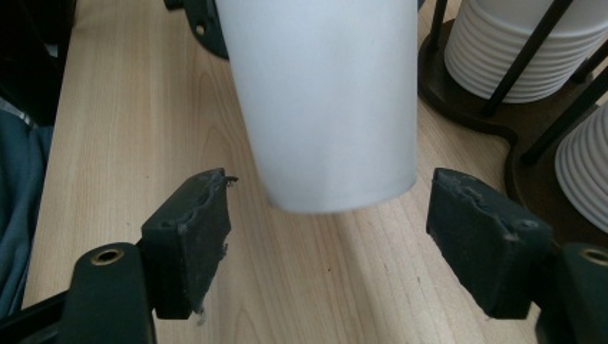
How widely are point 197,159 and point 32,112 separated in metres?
0.28

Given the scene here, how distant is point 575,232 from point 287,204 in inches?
5.99

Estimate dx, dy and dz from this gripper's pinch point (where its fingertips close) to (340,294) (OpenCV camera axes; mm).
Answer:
(11, 58, 51)

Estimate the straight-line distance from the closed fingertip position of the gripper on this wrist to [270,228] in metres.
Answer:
0.08

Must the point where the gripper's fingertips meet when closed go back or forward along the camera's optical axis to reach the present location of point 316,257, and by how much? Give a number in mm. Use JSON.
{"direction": "forward", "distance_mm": 62}

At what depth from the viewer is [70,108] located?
254 mm

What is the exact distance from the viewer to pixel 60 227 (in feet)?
0.66

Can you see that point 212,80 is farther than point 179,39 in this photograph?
No

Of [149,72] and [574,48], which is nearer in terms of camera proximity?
[574,48]

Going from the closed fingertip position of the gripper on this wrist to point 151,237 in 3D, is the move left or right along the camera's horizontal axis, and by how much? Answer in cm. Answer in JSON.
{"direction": "left", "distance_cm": 4.1}

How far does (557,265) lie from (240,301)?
0.474 feet

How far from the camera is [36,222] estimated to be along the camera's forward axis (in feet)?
0.71

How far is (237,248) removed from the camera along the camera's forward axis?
0.18 m

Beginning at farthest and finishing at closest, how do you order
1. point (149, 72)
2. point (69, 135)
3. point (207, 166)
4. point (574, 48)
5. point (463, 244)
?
1. point (149, 72)
2. point (69, 135)
3. point (207, 166)
4. point (574, 48)
5. point (463, 244)

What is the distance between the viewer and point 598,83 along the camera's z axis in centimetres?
12.6

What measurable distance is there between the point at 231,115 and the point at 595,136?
210mm

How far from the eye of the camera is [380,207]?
0.604 ft

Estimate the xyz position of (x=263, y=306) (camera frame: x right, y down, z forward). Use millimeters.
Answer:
(-21, 71, 165)

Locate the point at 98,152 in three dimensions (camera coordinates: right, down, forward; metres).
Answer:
(-0.152, -0.014, 0.229)

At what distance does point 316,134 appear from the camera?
8.9 cm

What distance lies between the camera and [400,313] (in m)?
0.16

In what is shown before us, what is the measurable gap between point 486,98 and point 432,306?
0.13 meters

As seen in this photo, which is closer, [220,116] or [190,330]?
[190,330]

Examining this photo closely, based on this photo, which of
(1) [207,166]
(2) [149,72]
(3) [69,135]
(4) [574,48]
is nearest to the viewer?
(4) [574,48]

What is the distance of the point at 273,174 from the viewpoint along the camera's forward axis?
0.329 ft

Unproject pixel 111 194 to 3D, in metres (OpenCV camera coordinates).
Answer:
(-0.130, 0.015, 0.210)

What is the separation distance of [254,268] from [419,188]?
10.7cm
